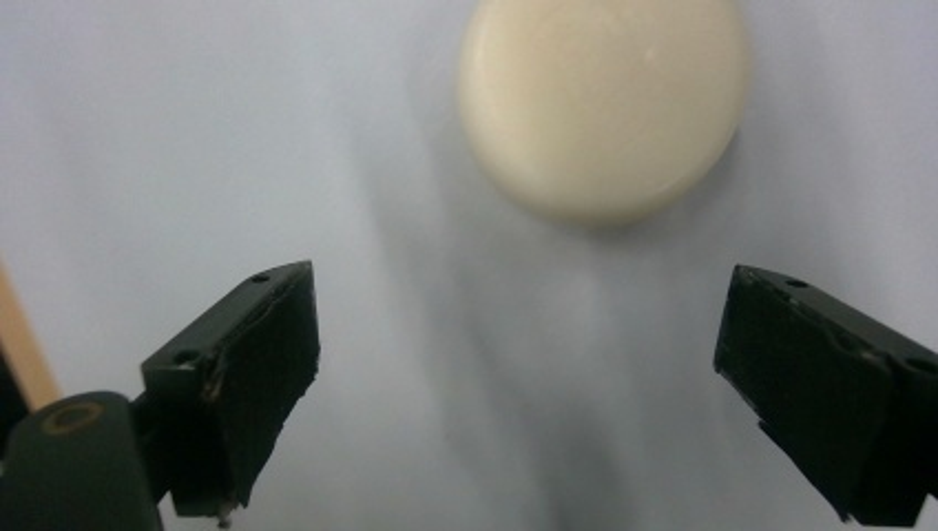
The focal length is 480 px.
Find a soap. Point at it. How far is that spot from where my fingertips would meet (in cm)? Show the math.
Where the fingertips would meet: at (506, 293), depth ~ 11.2 cm
Soap: at (600, 105), depth ~ 10.0 cm
Forward = object depth - fingertip depth = 10.0 - 11.2 = -1.2 cm
Right of the fingertips ~ 1.9 cm
Down from the fingertips ~ -4.0 cm
Distance = sqrt(forward**2 + right**2 + down**2) = sqrt((-1.2)**2 + 1.9**2 + (-4.0)**2) = 4.6 cm
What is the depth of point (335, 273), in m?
0.145
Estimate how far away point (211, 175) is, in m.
0.141
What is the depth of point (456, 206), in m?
0.141
